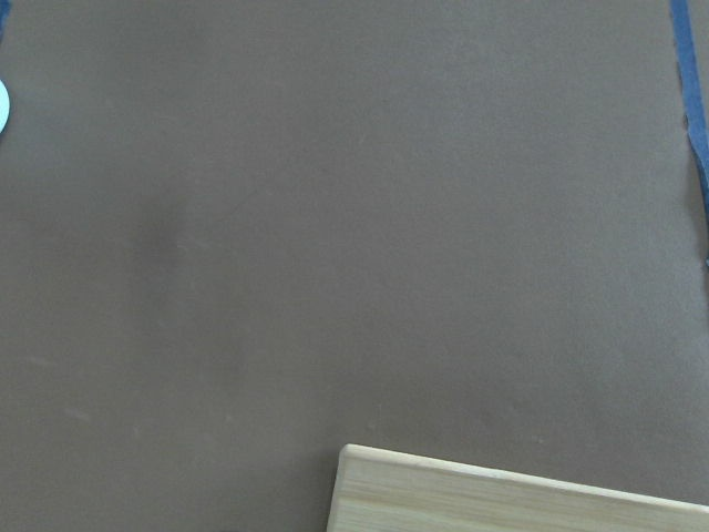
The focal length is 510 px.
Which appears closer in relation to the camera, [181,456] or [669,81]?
[181,456]

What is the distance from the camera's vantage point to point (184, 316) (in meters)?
0.25

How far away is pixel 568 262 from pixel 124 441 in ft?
0.75

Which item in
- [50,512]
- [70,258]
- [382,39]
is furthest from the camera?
[382,39]

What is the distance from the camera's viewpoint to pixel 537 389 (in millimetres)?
237

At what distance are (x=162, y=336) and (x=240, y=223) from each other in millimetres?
68

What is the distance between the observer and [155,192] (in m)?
0.27

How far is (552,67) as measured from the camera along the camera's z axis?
28.2cm

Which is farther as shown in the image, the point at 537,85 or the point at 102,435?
the point at 537,85

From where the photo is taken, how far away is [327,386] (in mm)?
241

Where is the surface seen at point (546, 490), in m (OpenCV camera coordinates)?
(0.078, 0.093, 0.210)

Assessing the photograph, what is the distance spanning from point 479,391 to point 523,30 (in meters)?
0.20

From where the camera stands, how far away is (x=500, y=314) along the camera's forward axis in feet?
0.81

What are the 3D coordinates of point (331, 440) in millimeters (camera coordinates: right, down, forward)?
(-11, 81, 234)

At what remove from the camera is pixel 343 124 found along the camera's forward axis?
27.7 centimetres

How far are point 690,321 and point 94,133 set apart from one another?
321 mm

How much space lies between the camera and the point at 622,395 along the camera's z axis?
23.5 centimetres

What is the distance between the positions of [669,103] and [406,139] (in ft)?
0.47

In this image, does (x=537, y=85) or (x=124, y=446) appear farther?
(x=537, y=85)

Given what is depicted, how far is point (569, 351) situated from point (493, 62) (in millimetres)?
161

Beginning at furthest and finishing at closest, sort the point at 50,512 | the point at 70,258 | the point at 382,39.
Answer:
the point at 382,39 → the point at 70,258 → the point at 50,512

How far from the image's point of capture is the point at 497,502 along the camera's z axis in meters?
0.21

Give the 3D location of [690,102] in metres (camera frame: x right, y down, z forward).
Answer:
(0.179, -0.087, 0.273)
